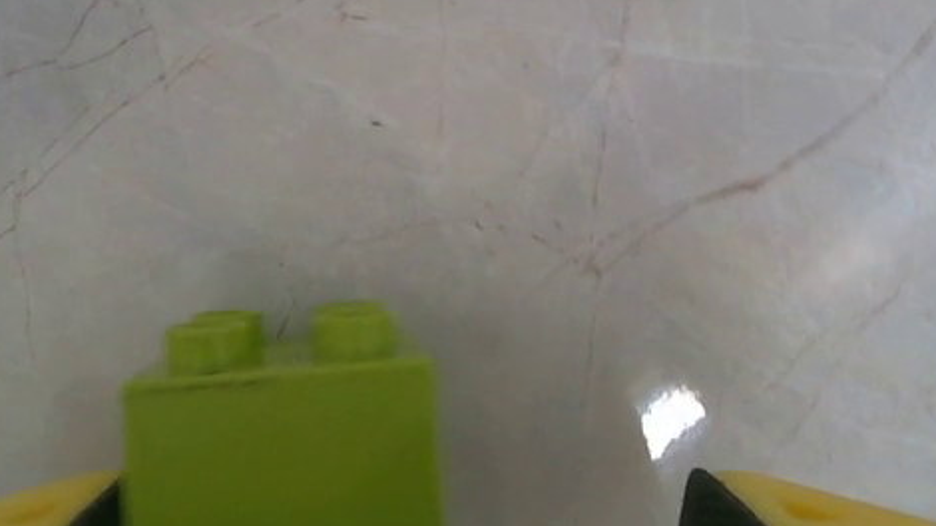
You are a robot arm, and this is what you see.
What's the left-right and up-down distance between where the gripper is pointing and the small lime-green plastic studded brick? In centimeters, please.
1.5 centimetres left / 1.7 centimetres up

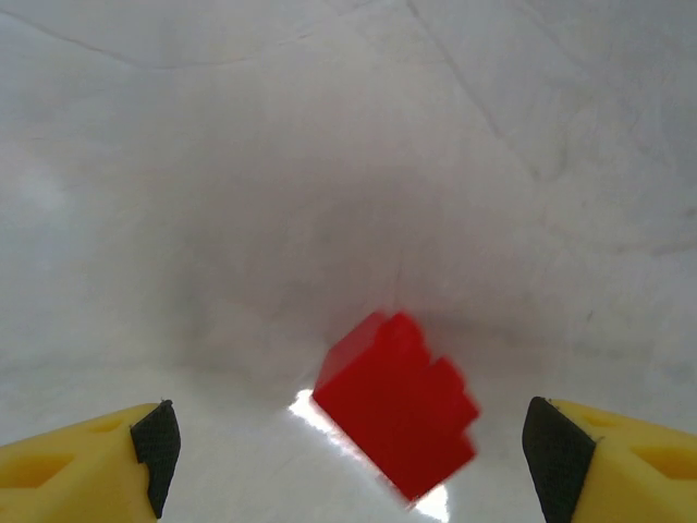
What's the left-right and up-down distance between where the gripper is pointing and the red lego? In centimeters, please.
1.1 centimetres right / 0.7 centimetres up

